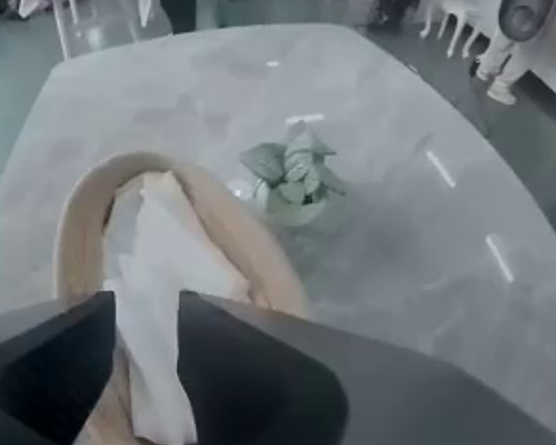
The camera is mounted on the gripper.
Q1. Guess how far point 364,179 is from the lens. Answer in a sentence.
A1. The range from the camera to point 364,179 is 0.348 m.

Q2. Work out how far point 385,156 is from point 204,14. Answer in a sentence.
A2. Measured point to point, point 385,156 and point 204,14 are 2.538 m apart.

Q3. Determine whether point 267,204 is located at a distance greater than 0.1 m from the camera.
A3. Yep

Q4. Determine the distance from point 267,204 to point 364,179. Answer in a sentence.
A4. The segment joining point 267,204 and point 364,179 has a length of 0.150 m.

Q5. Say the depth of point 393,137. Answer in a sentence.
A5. The camera's distance to point 393,137 comes out to 0.398 m.

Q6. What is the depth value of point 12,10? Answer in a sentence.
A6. In camera coordinates, point 12,10 has a depth of 1.705 m.

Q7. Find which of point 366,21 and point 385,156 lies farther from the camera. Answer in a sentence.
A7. Comparing point 366,21 with point 385,156, the object at greater depth is point 366,21.

